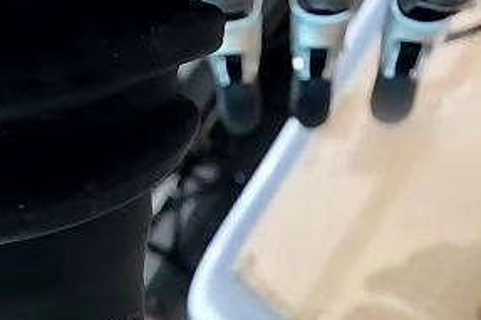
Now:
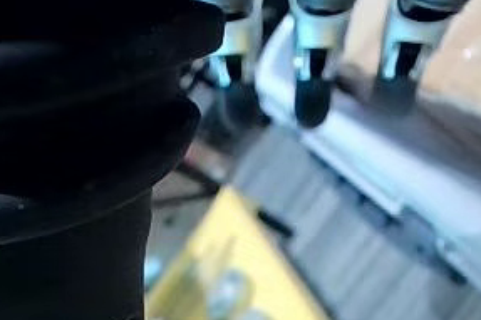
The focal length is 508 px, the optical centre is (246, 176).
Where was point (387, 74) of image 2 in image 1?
on the gripper
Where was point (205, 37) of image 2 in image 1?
on the gripper
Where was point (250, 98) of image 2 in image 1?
on the gripper
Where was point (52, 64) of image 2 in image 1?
on the gripper
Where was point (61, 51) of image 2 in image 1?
on the gripper
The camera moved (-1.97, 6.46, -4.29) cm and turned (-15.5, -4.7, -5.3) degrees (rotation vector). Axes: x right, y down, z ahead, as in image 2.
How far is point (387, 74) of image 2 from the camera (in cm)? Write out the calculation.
Match in image 1: it moves with the camera, so can't triangulate
Depth ≈ 13.0 cm
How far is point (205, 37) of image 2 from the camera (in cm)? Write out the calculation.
Match in image 1: it moves with the camera, so can't triangulate
Depth ≈ 6.6 cm
